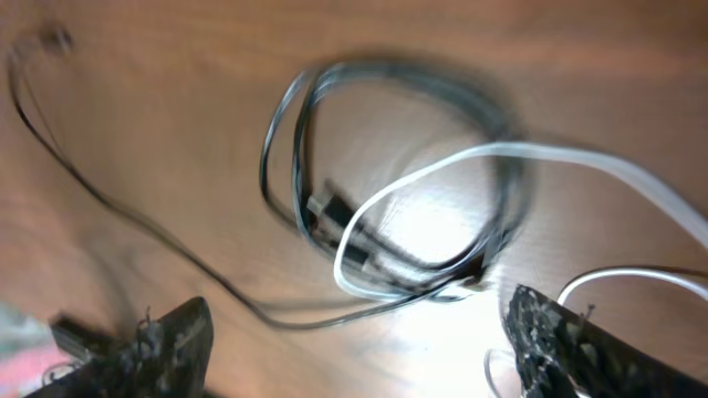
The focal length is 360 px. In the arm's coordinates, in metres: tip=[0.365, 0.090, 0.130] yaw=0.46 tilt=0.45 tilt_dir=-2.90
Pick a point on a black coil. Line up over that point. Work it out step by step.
Black coil: at (300, 166)
Going straight down, the gripper lands at: (453, 185)
Error right in the picture ≈ -0.111 m
Error up in the picture ≈ -0.001 m
Picture right, in the arm's axes = (cos(yaw), sin(yaw)) = (cos(0.46), sin(0.46)) = (0.896, 0.444)
Picture up, in the arm's axes = (-sin(yaw), cos(yaw)) = (-0.444, 0.896)
Move = error right × picture right + error up × picture up = -0.111 × (0.896, 0.444) + (-0.001) × (-0.444, 0.896) = (-0.099, -0.050) m
New position = tip + move = (0.365, 0.090) + (-0.099, -0.050) = (0.266, 0.040) m
Distance to move = √((-0.099)² + (-0.050)²) = 0.111 m
Lined up before the move (within 0.02 m)? 0.111 ≥ 0.02, so no
